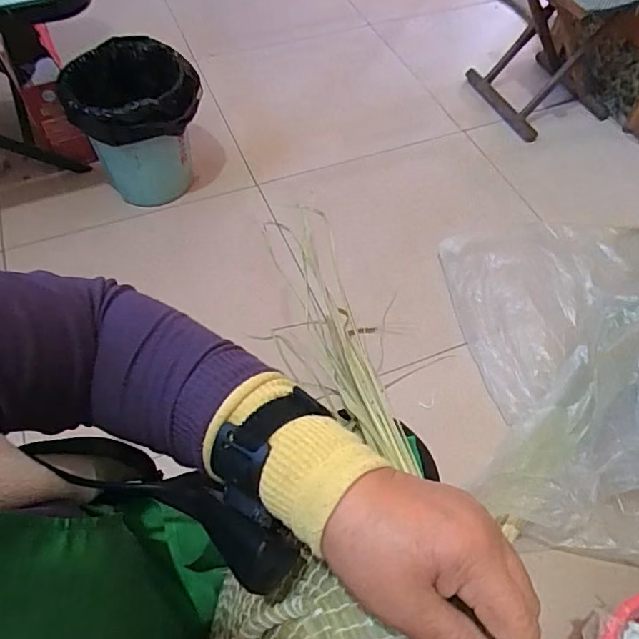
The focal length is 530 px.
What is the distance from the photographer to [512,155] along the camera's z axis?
1.434 metres

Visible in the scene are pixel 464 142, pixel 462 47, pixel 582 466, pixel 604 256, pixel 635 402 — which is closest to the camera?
pixel 635 402

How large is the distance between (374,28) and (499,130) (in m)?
0.624

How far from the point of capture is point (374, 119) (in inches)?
61.30

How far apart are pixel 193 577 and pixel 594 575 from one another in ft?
2.325

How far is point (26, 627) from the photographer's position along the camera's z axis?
0.236 metres

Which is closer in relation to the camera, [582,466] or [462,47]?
[582,466]

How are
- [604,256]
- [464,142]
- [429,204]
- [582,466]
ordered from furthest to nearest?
[464,142] > [429,204] > [604,256] > [582,466]

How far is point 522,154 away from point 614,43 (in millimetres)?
372

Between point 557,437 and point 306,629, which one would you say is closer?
point 306,629

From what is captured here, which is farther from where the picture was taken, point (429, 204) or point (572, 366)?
point (429, 204)

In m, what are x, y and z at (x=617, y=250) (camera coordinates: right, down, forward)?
(0.663, -0.153, 1.172)

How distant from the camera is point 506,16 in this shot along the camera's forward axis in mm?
1719

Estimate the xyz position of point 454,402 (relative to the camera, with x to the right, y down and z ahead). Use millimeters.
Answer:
(261, 160, 1023)

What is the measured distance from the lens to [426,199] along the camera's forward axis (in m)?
1.327

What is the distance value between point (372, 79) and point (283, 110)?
29.8 centimetres

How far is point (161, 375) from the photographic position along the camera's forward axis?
1.051ft

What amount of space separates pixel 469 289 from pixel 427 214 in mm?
285

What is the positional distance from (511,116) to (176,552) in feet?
4.848

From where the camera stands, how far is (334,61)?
1.680m

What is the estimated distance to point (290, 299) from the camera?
117.0 cm

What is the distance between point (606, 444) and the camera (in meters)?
0.883

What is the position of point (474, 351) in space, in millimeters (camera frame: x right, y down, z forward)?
(309, 64, 1053)
